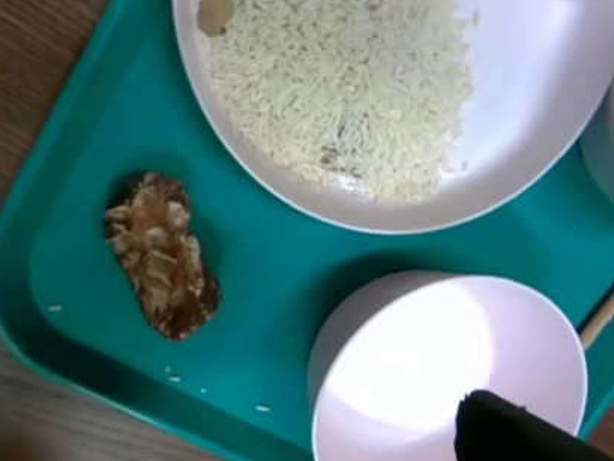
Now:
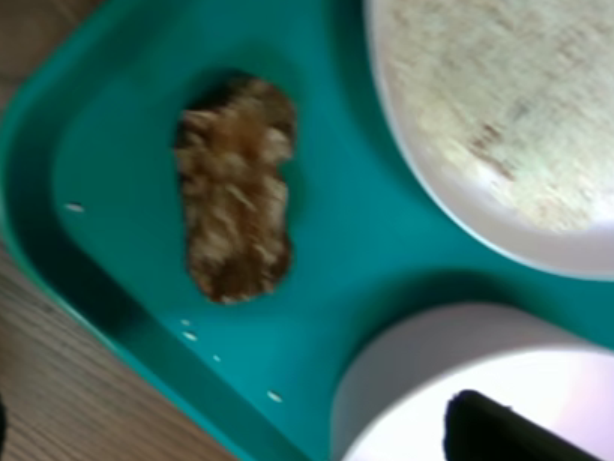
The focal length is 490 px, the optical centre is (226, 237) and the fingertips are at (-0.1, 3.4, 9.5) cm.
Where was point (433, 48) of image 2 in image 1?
[260, 110]
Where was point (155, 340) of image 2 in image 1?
[150, 391]
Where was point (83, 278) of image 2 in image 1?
[77, 359]
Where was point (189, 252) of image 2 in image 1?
[144, 310]
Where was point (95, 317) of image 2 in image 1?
[98, 388]
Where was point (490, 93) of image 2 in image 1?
[312, 125]
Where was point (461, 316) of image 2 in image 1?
[370, 289]
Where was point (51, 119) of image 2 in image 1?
[17, 249]
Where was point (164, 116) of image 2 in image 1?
[95, 219]
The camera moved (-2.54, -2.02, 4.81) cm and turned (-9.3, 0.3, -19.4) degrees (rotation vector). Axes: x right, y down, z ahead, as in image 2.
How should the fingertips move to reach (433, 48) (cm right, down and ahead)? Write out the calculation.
Same point in image 1: (260, 110)
Lens distortion: small
Without the rotation = (260, 110) rotated by (9.3, -0.3, 19.4) degrees = (316, 42)
Shift in x = 316 − 433 = -117 px
Pixels from centre = 316 − 226 = 90 px
Depth = (focal length × move right − pixels from centre × move ahead) ÷ shift = (490 × (-2.54) − 90 × 4.81) ÷ (-117) = (-1244.6 − 432.9) ÷ (-117) = -1677.5 ÷ (-117) = 14.3 cm
Right of the camera = (x − centre x) × depth ÷ focal length = (433 − 226) × 14.3 ÷ 490 = 6.0 cm
Down from the camera = (y − centre y) × depth ÷ focal length = (48 − 237) × 14.3 ÷ 490 = -5.5 cm
From the fingertips = (right, down, depth) − fingertips = (6.0, -5.5, 14.3) − (-0.1, 3.4, 9.5) = (6.1, -8.9, 4.8) cm
Between the fingers? no
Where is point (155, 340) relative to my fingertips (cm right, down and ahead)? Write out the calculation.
Same point in image 1: (150, 391)
Lens distortion: small
Without the rotation = (150, 391) rotated by (9.3, -0.3, 19.4) degrees = (118, 276)
Shift in y = 276 − 340 = -64 px
Pixels from centre = 276 − 237 = 39 px
Depth = (focal length × move down − pixels from centre × move ahead) ÷ shift = (490 × (-2.02) − 39 × 4.81) ÷ (-64) = (-989.8 − 187.59) ÷ (-64) = -1177.39 ÷ (-64) = 18.4 cm
Right of the camera = (x − centre x) × depth ÷ focal length = (155 − 226) × 18.4 ÷ 490 = -2.7 cm
Down from the camera = (y − centre y) × depth ÷ focal length = (340 − 237) × 18.4 ÷ 490 = 3.9 cm
From the fingertips = (right, down, depth) − fingertips = (-2.7, 3.9, 18.4) − (-0.1, 3.4, 9.5) = (-2.6, 0.5, 8.9) cm
Between the fingers? no
